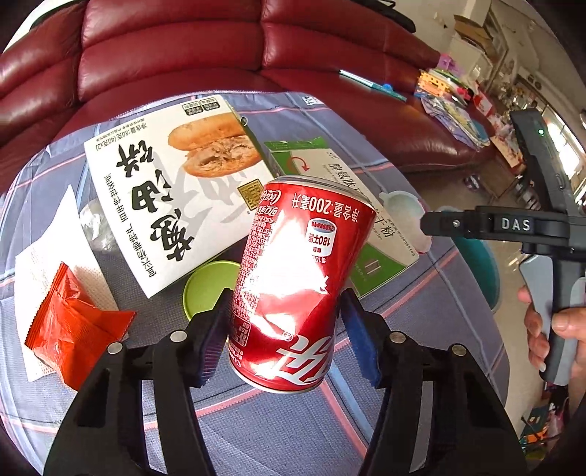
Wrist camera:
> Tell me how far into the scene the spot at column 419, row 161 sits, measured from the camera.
61.6 centimeters.
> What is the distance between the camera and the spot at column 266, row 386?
8.3 centimeters.
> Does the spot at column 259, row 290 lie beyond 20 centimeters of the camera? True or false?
False.
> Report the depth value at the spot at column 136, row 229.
9.0 centimeters.
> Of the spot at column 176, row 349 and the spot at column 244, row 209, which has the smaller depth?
The spot at column 176, row 349.
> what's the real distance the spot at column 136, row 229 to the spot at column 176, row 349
6.0 centimeters.
